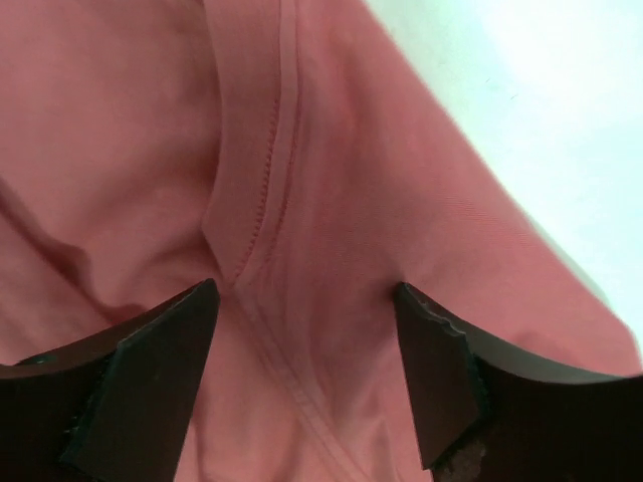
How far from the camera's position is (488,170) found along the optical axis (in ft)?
0.524

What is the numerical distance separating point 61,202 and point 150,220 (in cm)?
3.2

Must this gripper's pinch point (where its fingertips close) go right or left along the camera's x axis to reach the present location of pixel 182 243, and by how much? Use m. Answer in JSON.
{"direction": "left", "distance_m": 0.048}

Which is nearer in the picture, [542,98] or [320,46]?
[320,46]

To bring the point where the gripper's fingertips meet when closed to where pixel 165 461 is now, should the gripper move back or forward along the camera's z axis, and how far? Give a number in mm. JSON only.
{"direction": "back", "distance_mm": 52}

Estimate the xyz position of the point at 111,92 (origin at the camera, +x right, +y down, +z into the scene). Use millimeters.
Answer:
(-76, -56, 141)

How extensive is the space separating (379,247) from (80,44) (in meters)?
0.128

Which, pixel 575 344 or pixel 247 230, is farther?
pixel 575 344

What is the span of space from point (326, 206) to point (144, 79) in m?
0.080

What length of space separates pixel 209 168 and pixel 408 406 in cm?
12.6

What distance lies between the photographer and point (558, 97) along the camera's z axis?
0.157 m

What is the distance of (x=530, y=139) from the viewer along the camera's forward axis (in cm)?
16.0

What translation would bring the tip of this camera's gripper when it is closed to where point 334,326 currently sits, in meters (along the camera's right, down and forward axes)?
(0.011, 0.014, 0.003)

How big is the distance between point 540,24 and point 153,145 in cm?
15.3

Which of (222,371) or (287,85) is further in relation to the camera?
(222,371)

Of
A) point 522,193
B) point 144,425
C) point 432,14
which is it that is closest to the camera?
point 144,425

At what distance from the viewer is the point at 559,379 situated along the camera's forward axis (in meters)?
0.060

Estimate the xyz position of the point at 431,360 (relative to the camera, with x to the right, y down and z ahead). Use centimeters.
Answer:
(2.7, 2.8, 9.7)

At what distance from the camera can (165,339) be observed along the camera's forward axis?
0.097 meters

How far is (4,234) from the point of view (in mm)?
139

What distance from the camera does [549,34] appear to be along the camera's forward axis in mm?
150

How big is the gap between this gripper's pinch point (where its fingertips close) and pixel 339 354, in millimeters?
30

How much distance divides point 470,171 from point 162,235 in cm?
12.0

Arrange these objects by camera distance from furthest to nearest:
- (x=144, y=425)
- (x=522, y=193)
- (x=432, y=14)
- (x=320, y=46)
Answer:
(x=522, y=193) → (x=432, y=14) → (x=320, y=46) → (x=144, y=425)

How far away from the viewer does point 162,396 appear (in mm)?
95

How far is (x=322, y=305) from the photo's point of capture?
5.95 inches

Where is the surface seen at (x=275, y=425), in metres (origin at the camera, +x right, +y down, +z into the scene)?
(-0.020, 0.078, 0.172)
